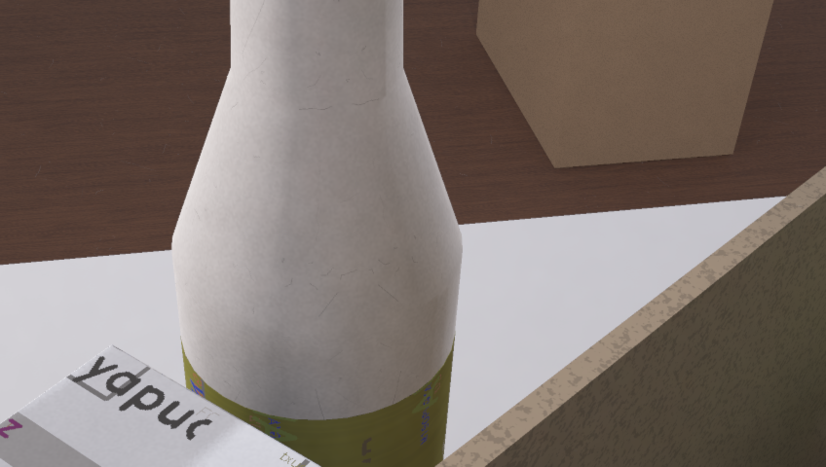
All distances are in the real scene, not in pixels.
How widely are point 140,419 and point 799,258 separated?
0.121 metres

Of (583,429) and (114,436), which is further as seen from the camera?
(114,436)

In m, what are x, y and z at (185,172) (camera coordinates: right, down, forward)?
(-0.342, -0.091, 1.591)

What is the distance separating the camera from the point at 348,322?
19.7 cm

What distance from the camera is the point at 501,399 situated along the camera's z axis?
378 mm

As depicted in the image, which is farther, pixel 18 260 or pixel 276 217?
pixel 18 260

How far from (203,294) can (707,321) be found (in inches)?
3.67

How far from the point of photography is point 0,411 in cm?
36.2

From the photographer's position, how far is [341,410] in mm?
209

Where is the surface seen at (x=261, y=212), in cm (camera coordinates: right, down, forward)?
(-2.7, -0.4, 19.1)

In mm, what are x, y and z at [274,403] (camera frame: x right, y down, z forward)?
(-27, 33, 208)

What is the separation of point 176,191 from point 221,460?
1.409m

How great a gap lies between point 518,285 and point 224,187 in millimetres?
251

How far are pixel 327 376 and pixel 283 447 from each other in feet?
0.075

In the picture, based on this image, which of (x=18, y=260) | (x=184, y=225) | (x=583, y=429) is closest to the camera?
(x=583, y=429)

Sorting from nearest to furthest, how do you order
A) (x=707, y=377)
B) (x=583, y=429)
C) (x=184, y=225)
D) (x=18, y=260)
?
(x=583, y=429)
(x=707, y=377)
(x=184, y=225)
(x=18, y=260)

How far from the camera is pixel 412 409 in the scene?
0.219 meters

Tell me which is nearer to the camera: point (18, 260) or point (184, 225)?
point (184, 225)

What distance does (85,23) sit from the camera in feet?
6.499

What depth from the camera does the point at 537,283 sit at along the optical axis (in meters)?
0.433

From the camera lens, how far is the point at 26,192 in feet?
5.020

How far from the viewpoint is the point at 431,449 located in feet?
0.777

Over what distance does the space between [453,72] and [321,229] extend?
1.729 m
